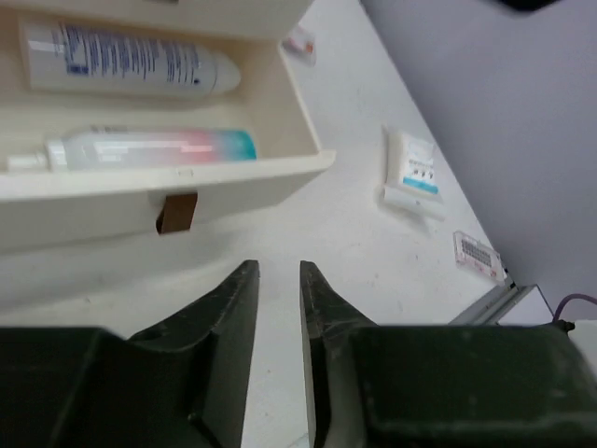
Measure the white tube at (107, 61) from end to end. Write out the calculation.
True span ~ 15.7 cm
Edge pixels: (23, 52), (240, 76)
Apparent span = sqrt((240 - 23)**2 + (76 - 52)**2) = 218 px
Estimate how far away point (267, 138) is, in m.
0.34
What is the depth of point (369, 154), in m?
0.59
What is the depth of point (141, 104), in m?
0.30
